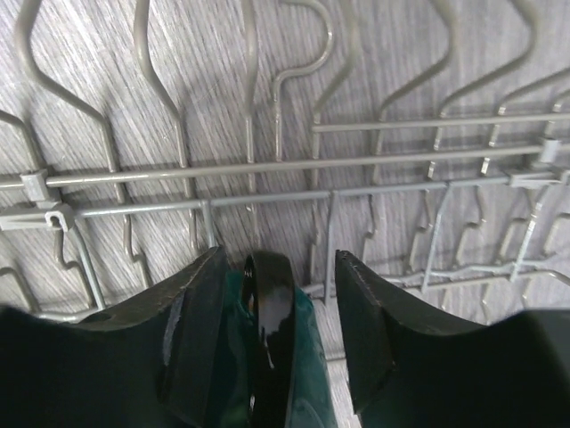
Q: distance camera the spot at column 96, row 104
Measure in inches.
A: 5.3 in
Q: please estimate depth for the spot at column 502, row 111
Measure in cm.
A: 16.3 cm
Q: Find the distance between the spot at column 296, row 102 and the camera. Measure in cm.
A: 14.6 cm
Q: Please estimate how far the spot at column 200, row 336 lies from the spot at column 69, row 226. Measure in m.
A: 0.084 m
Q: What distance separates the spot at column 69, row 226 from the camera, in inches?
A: 5.6 in
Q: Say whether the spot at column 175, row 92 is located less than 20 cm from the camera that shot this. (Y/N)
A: Y
